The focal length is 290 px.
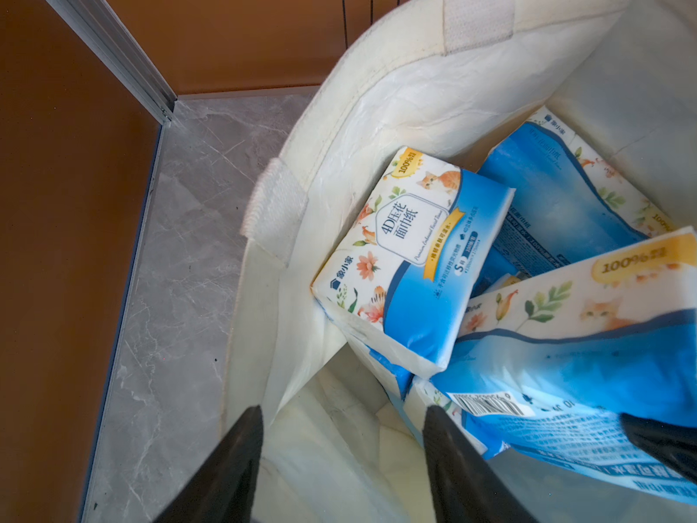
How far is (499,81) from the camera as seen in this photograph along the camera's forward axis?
0.19 metres

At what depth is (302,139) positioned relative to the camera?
15.7 cm

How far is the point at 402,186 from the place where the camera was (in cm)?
20.6

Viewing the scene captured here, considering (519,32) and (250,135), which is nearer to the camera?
(519,32)

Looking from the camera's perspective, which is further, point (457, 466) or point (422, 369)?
point (422, 369)

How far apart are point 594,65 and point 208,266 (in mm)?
446

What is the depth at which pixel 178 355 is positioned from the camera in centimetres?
38.6

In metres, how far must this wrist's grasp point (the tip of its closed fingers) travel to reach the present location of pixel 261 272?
0.08

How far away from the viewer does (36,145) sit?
33.1 cm

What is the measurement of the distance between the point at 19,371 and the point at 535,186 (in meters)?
0.53

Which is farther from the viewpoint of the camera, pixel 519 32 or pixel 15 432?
pixel 15 432

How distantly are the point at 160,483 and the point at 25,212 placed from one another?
12.89 inches

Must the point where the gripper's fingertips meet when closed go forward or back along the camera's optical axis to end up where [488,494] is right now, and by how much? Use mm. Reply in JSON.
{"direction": "back", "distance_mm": 34}

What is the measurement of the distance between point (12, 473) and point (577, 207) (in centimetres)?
58.1

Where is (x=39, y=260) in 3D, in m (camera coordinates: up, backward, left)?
(0.001, -0.332, 0.355)

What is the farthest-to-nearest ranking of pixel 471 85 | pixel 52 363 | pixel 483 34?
pixel 52 363 → pixel 471 85 → pixel 483 34

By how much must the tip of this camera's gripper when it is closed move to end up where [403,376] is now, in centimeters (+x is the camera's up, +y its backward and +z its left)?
(-2.8, -11.6, -4.0)

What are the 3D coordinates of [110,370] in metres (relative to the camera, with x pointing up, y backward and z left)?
(-0.138, -0.396, 0.322)

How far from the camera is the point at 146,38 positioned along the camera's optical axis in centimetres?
42.9

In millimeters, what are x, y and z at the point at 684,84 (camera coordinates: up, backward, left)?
(92, -162, -186)

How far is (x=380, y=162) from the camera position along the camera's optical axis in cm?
21.9

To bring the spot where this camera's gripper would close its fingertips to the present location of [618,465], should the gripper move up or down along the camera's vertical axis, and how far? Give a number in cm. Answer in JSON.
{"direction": "down", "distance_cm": 4.0}

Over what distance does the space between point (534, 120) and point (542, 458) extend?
0.22 metres

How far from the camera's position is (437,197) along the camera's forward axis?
0.655 ft

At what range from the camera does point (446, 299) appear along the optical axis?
17.6cm

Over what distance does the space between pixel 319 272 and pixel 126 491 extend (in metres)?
0.38

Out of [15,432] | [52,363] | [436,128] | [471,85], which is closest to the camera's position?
[471,85]
